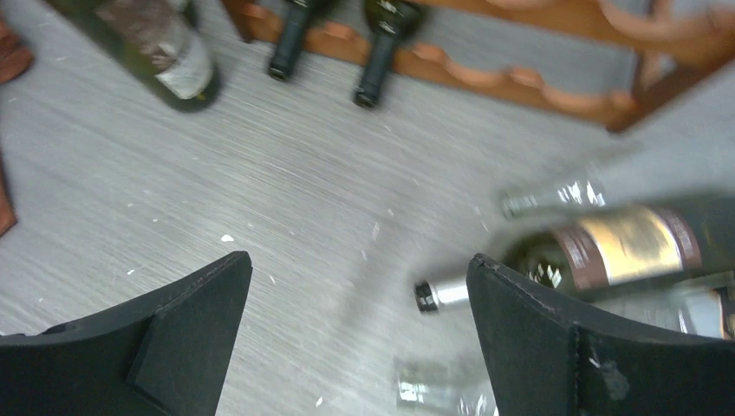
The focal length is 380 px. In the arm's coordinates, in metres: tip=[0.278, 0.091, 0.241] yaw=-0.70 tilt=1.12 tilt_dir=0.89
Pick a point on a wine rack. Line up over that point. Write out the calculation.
Wine rack: pixel (695, 38)
Going straight down, the gripper lands at: (368, 286)
Offset right in the picture ≈ 0.228 m
Offset up in the picture ≈ 0.156 m
Picture right, in the arm's axes = (cos(yaw), sin(yaw)) = (cos(-0.70), sin(-0.70)) = (0.765, -0.644)
Picture up, in the arm's axes = (-sin(yaw), cos(yaw)) = (0.644, 0.765)
Move = offset right * picture right + offset up * picture up = 0.228 * (0.765, -0.644) + 0.156 * (0.644, 0.765) = (0.275, -0.027) m
Goal = tip + move = (0.278, 0.091) + (0.275, -0.027) = (0.553, 0.064) m
Distance to move = sqrt(0.275^2 + (-0.027)^2) = 0.276 m
Already lined up (within 0.02 m)? 0.276 >= 0.02, so no
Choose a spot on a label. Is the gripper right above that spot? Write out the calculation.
Label: pixel (631, 244)
Going straight down, the gripper lands at: (368, 286)
Offset right in the picture ≈ 0.209 m
Offset up in the picture ≈ 0.026 m
Picture right, in the arm's axes = (cos(yaw), sin(yaw)) = (cos(-0.70), sin(-0.70)) = (0.765, -0.644)
Picture up, in the arm's axes = (-sin(yaw), cos(yaw)) = (0.644, 0.765)
Move = offset right * picture right + offset up * picture up = 0.209 * (0.765, -0.644) + 0.026 * (0.644, 0.765) = (0.177, -0.115) m
Goal = tip + move = (0.278, 0.091) + (0.177, -0.115) = (0.455, -0.024) m
Distance to move = sqrt(0.177^2 + (-0.115)^2) = 0.211 m
Lined up (within 0.02 m)? 0.211 >= 0.02, so no
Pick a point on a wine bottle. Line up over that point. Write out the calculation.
Wine bottle: pixel (297, 23)
Going straight down, the gripper lands at: (368, 286)
Offset right in the picture ≈ -0.068 m
Offset up in the picture ≈ 0.261 m
Picture right, in the arm's axes = (cos(yaw), sin(yaw)) = (cos(-0.70), sin(-0.70)) = (0.765, -0.644)
Picture up, in the arm's axes = (-sin(yaw), cos(yaw)) = (0.644, 0.765)
Move = offset right * picture right + offset up * picture up = -0.068 * (0.765, -0.644) + 0.261 * (0.644, 0.765) = (0.116, 0.243) m
Goal = tip + move = (0.278, 0.091) + (0.116, 0.243) = (0.394, 0.334) m
Distance to move = sqrt(0.116^2 + 0.243^2) = 0.269 m
Already lined up (within 0.02 m)? 0.269 >= 0.02, so no
